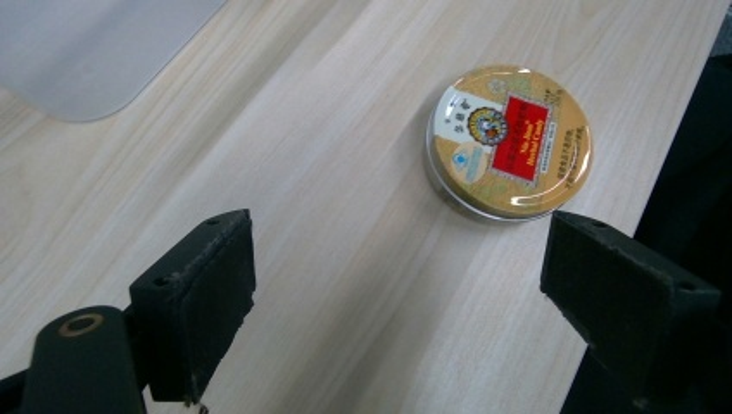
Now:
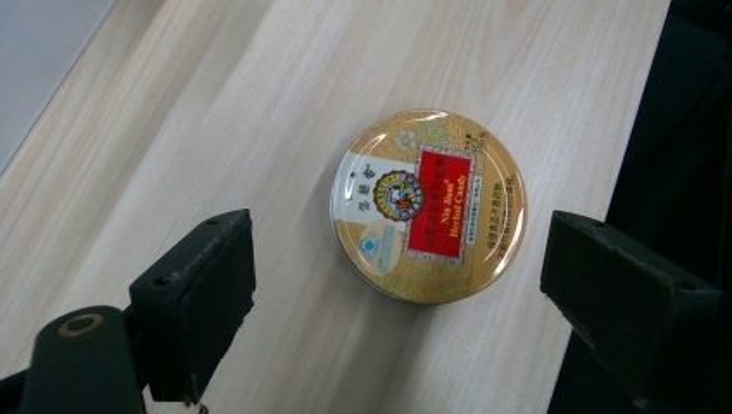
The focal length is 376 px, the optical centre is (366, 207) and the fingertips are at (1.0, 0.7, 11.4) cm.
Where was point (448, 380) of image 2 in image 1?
[505, 297]
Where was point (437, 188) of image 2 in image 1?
[519, 126]
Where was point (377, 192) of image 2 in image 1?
[470, 120]
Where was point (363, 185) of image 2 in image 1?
[459, 113]
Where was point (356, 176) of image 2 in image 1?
[454, 106]
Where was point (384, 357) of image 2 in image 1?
[452, 268]
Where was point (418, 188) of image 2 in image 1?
[504, 123]
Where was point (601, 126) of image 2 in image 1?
[654, 114]
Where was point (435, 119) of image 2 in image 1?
[522, 74]
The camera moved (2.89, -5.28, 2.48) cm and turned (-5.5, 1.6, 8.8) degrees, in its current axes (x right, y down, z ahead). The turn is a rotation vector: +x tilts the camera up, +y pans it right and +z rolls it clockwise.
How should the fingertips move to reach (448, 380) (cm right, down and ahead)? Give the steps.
Same point in image 1: (505, 297)
Lens distortion: small
Without the rotation = (505, 297) rotated by (5.5, -1.6, -8.8) degrees = (500, 238)
Disparity in y = 238 - 380 = -142 px
Pixels from centre = 238 - 207 = 31 px
Depth = (focal length * move down - pixels from centre * move ahead) / disparity = (376 * (-5.28) - 31 * 2.48) / (-142) = (-1985.28 - 76.88) / (-142) = -2062.16 / (-142) = 14.5 cm
Right of the camera = (x - centre x) * depth / focal length = (448 - 366) * 14.5 / 376 = 3.2 cm
Down from the camera = (y - centre y) * depth / focal length = (380 - 207) * 14.5 / 376 = 6.7 cm
From the fingertips = (right, down, depth) - fingertips = (3.2, 6.7, 14.5) - (1.0, 0.7, 11.4) = (2.2, 6.0, 3.1) cm
Is that point where the fingertips would close? no
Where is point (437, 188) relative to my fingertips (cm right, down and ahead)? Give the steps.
Same point in image 1: (519, 126)
Lens distortion: small
Without the rotation = (519, 126) rotated by (5.5, -1.6, -8.8) degrees = (494, 66)
Disparity in y = 66 - 188 = -122 px
Pixels from centre = 66 - 207 = -141 px
Depth = (focal length * move down - pixels from centre * move ahead) / disparity = (376 * (-5.28) - (-141) * 2.48) / (-122) = (-1985.28 - (-349.68)) / (-122) = -1635.6 / (-122) = 13.4 cm
Right of the camera = (x - centre x) * depth / focal length = (437 - 366) * 13.4 / 376 = 2.5 cm
Down from the camera = (y - centre y) * depth / focal length = (188 - 207) * 13.4 / 376 = -0.7 cm
From the fingertips = (right, down, depth) - fingertips = (2.5, -0.7, 13.4) - (1.0, 0.7, 11.4) = (1.5, -1.4, 2.0) cm
Is that point where the fingertips would close? no
